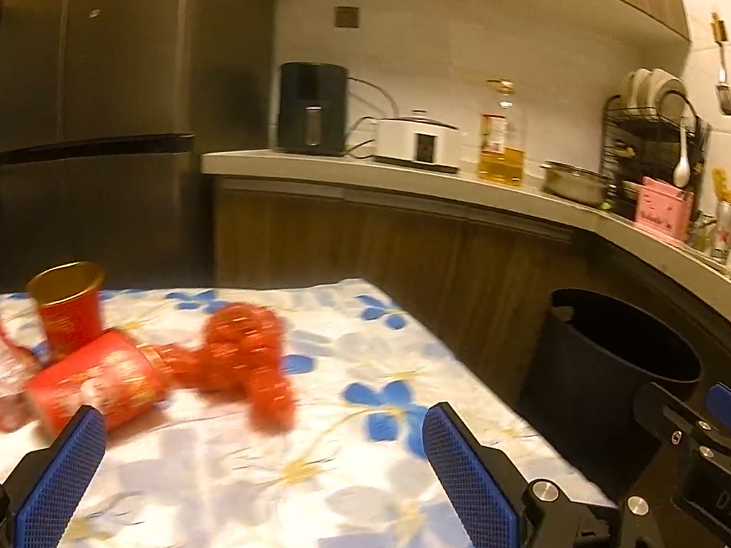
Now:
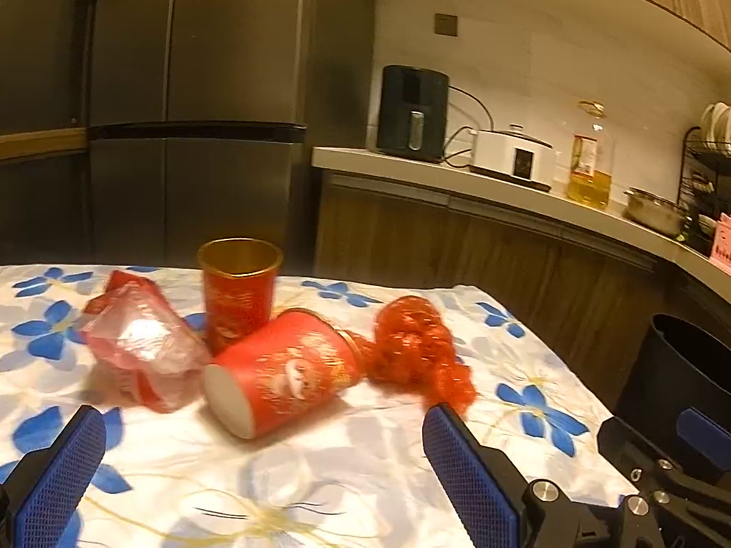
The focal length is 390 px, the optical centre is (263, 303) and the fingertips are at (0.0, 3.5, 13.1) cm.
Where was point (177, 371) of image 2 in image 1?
[8, 395]
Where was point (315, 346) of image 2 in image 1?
[116, 364]
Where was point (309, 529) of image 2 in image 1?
[108, 536]
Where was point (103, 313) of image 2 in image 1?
out of view
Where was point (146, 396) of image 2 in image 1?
out of view
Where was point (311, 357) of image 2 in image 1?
[110, 375]
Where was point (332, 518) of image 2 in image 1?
[131, 527]
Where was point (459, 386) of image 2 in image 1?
[270, 395]
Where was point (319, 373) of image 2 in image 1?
[117, 390]
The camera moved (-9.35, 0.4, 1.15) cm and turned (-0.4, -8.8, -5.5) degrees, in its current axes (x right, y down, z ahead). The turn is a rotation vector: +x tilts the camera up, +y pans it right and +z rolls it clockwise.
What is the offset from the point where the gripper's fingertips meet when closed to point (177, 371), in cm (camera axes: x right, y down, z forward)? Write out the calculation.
Same point in image 1: (8, 395)
Lens distortion: too large to triangulate
Depth by eye: about 24.3 cm
Right of the camera: about -5.5 cm
Down from the camera: about 4.4 cm
Offset = (right, down, depth) - fingertips = (-5.5, 4.4, 24.3) - (0.0, 3.5, 13.1) = (-5.5, 0.9, 11.2) cm
Between the fingers? no
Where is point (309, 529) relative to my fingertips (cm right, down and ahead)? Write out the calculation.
Same point in image 1: (108, 536)
Lens distortion: too large to triangulate
Depth by eye: about 17.3 cm
Right of the camera: about 2.4 cm
Down from the camera: about 11.5 cm
Offset = (right, down, depth) - fingertips = (2.4, 11.5, 17.3) - (0.0, 3.5, 13.1) = (2.4, 8.0, 4.2) cm
Between the fingers? no
